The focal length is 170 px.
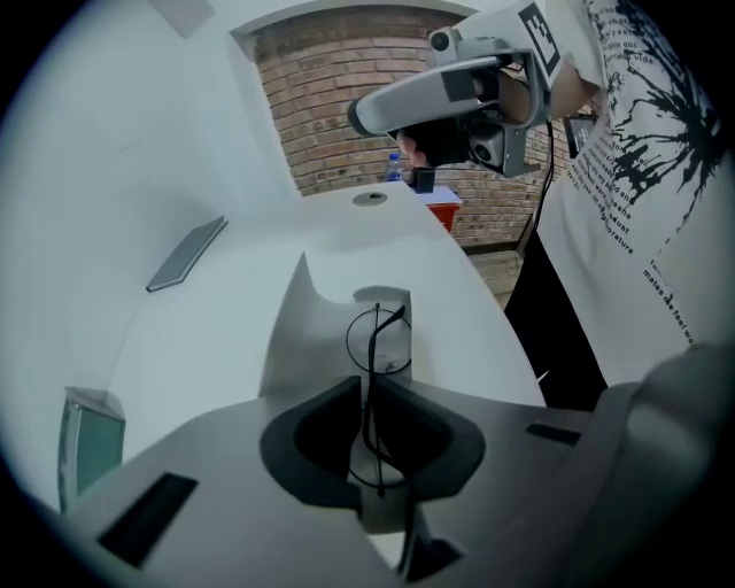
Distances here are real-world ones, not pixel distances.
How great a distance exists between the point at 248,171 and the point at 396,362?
2.795 feet

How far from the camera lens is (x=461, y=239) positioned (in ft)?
4.04

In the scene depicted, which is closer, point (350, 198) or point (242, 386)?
point (242, 386)

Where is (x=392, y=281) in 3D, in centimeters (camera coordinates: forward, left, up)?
(18.7, -2.8, 1.3)

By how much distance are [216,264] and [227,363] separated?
21.1 cm

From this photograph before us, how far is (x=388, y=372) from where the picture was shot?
0.13m

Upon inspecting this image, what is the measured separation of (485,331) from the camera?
139mm

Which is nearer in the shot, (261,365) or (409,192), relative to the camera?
(261,365)

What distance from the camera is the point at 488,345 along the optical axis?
130 mm

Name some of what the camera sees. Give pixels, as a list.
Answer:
- thin black wire glasses (379, 341)

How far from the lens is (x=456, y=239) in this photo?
122.6cm

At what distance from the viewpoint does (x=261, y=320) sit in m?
0.17

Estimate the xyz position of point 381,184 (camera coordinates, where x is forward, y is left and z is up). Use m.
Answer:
(0.382, -0.038, 0.268)

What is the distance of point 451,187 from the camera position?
0.91 metres

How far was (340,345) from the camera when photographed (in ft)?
0.48

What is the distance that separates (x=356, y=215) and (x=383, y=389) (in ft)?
0.92

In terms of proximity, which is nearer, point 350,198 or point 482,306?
point 482,306

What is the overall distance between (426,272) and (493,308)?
0.08 metres
